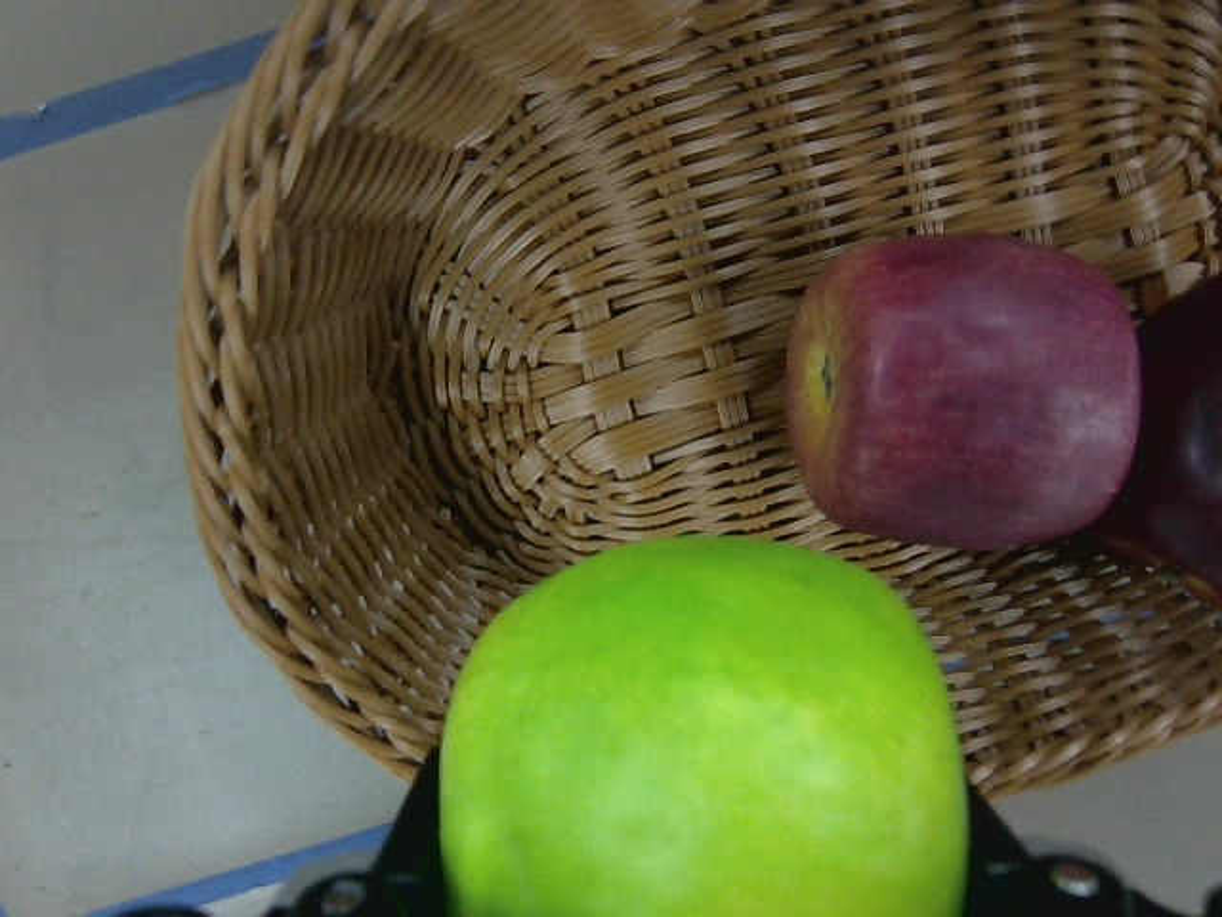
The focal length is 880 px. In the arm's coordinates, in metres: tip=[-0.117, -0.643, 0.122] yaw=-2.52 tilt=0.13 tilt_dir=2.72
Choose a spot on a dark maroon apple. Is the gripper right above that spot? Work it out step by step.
Dark maroon apple: at (1165, 516)
Spot straight below the gripper: (630, 575)
Offset right in the image ≈ 0.128 m
Offset up in the image ≈ 0.030 m
Image right, in the arm's axes = (cos(yaw), sin(yaw)) = (cos(-2.52), sin(-2.52)) = (-0.813, -0.582)
Image up, in the arm's axes = (-sin(yaw), cos(yaw)) = (0.582, -0.813)
Move = offset right × image right + offset up × image up = 0.128 × (-0.813, -0.582) + 0.030 × (0.582, -0.813) = (-0.087, -0.099) m
New position = tip + move = (-0.117, -0.643) + (-0.087, -0.099) = (-0.204, -0.742) m
Distance to move = √((-0.087)² + (-0.099)²) = 0.132 m
Lined up (within 0.02 m)? 0.132 ≥ 0.02, so no
